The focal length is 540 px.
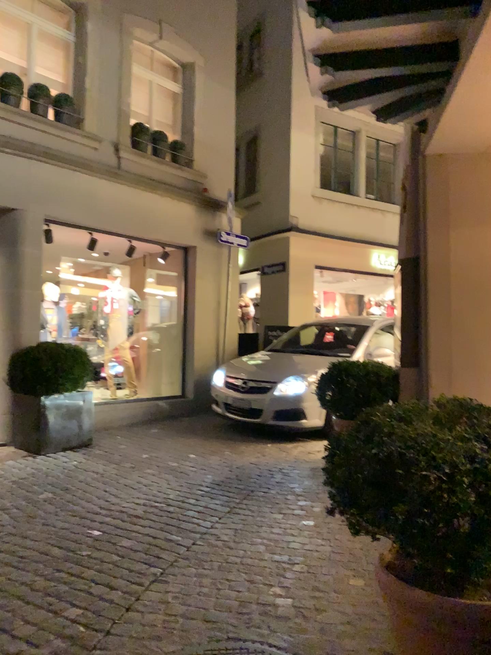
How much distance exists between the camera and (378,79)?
11.7 ft

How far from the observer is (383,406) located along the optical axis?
1.97m

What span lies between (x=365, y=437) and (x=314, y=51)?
8.12 ft

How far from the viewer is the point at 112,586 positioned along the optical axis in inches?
107

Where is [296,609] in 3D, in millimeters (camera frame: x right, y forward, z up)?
(241, 2504, -1332)

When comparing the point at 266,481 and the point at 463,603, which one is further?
the point at 266,481

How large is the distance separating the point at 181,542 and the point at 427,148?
3.59m

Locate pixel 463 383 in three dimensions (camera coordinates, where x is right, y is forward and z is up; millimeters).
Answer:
(1819, 4516, -528)

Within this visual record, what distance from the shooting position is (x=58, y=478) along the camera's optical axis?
4.58 meters

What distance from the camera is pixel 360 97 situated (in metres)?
3.89

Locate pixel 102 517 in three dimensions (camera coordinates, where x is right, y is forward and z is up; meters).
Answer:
(-0.96, 3.68, -1.33)

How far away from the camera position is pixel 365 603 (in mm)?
2535

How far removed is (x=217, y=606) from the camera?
2.53 metres

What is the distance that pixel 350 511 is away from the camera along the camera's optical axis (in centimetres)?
191

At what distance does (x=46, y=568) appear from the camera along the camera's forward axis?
2904mm

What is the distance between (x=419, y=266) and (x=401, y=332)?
0.59m

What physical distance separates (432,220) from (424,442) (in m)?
3.43

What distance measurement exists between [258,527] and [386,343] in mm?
2167

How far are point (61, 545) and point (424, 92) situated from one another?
369 centimetres
